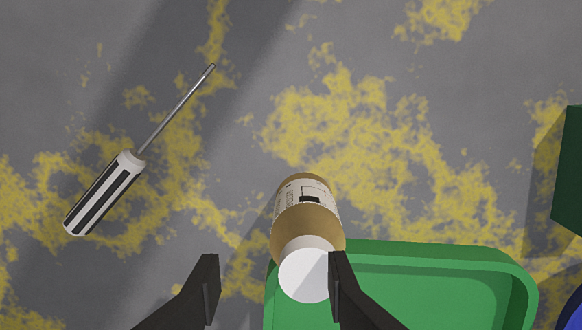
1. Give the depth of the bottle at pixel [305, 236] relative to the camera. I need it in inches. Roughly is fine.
around 7in
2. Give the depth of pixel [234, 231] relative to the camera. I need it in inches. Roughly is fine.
around 11in
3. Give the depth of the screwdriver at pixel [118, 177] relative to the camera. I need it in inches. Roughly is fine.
around 10in
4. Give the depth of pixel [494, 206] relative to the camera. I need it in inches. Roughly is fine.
around 11in
